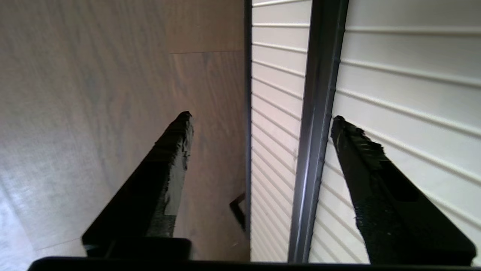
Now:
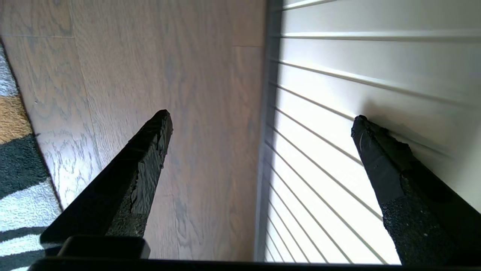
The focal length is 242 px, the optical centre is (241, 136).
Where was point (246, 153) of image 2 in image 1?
[201, 172]
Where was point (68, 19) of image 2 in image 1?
out of view
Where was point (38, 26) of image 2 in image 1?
out of view
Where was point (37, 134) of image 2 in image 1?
out of view
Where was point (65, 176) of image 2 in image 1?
out of view
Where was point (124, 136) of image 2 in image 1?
[43, 171]
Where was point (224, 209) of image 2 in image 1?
[183, 233]
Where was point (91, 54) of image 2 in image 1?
out of view
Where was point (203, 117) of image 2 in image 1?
[143, 140]
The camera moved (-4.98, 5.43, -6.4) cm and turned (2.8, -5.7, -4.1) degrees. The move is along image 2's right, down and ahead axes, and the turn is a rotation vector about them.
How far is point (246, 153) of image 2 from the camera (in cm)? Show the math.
Same point in image 1: (201, 172)
Lens distortion: small
With the camera's turn undone = (201, 172) rotated by (-2.8, 5.7, 4.1) degrees = (222, 182)
Disparity in y = 182 - 153 = 29 px
Pixels from centre = 182 - 136 = 46 px
Depth = (focal length * move down - pixels from centre * move ahead) / disparity = (242 * 5.43 - 46 * (-6.4)) / 29 = (1314.06 - (-294.4)) / 29 = 1608.46 / 29 = 55.5 cm
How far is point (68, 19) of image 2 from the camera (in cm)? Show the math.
Same point in image 1: out of view, so can't triangulate
Depth by eye ≈ 37.4 cm
